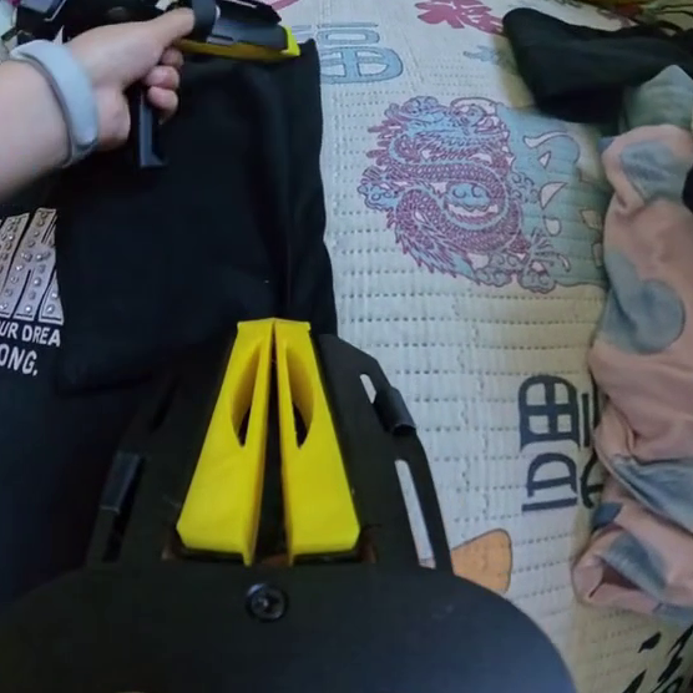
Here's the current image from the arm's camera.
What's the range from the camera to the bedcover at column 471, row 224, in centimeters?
18.5 centimeters
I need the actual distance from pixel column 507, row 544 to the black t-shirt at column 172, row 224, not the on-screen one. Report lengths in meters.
0.243 meters
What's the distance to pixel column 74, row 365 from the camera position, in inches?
6.2 inches
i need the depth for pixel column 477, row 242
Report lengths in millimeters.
181 millimeters
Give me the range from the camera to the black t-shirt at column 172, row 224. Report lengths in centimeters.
18.3 centimeters
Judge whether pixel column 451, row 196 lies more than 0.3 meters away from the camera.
no
